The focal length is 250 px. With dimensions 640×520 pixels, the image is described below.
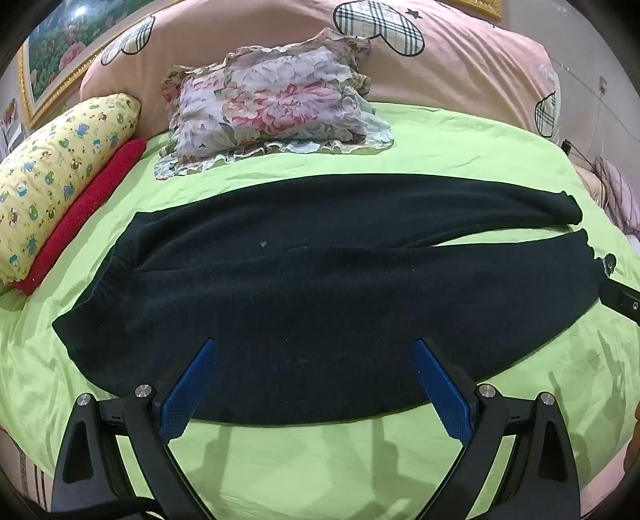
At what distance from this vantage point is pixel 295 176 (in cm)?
35.3

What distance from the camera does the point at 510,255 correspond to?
0.208 meters

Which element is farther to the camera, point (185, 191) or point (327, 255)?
point (185, 191)

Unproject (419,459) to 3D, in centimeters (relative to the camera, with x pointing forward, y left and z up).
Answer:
(11.8, -7.1, -12.9)

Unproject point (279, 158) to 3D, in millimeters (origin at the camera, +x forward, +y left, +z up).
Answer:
(378, 59, 183)

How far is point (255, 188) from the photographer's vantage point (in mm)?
291

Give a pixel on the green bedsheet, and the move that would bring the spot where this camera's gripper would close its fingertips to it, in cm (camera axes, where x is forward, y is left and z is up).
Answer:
[320, 460], offset (-0.2, -0.4, -9.4)

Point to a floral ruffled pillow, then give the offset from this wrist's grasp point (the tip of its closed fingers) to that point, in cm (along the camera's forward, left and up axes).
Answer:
(272,104), offset (22.5, 7.4, 32.0)

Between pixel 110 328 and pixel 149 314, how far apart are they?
2.15 inches

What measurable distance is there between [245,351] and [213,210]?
17.6 cm

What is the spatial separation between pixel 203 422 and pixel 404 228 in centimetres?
26.2

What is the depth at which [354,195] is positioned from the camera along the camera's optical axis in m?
0.291

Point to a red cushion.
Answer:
(88,212)

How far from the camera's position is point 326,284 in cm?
20.6

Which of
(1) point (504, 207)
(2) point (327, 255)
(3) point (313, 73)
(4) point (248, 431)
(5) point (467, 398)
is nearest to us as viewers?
(5) point (467, 398)

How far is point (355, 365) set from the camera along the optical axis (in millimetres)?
166

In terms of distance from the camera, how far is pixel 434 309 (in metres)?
0.186

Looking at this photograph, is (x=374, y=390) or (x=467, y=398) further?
(x=374, y=390)

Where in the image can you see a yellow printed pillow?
(60, 176)

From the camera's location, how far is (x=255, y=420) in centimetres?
14.6

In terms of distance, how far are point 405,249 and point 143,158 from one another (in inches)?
24.52
